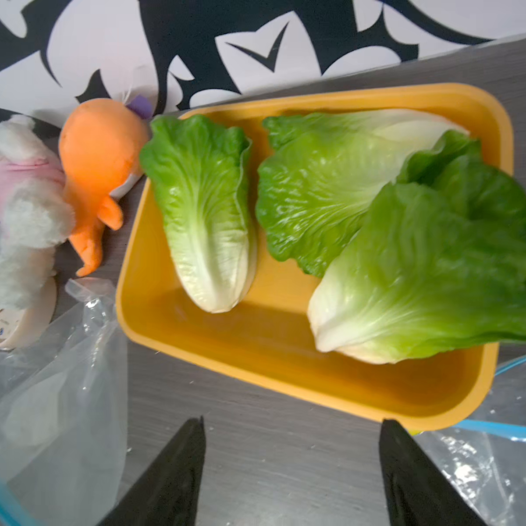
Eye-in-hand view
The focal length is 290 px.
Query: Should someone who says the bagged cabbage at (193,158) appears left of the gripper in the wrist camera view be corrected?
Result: no
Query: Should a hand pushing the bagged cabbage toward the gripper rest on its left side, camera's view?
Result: yes
